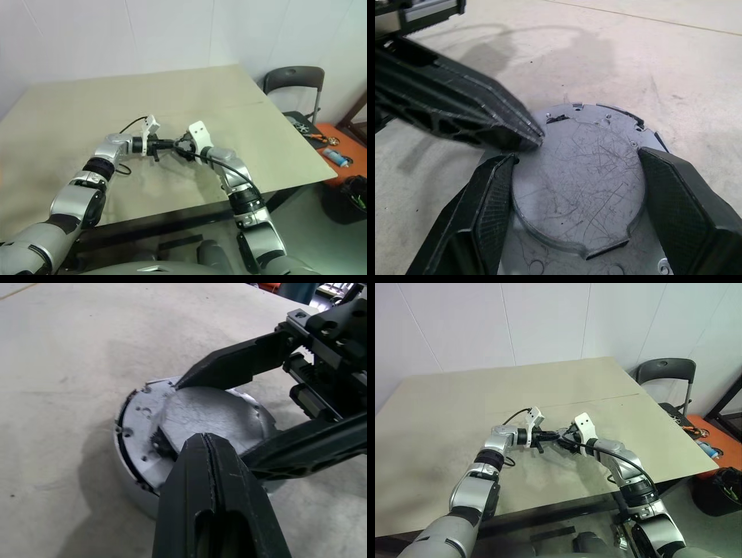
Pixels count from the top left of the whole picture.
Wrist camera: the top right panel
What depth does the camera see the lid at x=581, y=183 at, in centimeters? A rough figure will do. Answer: 9cm from the camera.
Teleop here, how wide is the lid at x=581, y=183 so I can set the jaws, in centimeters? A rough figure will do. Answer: Approximately 5cm.
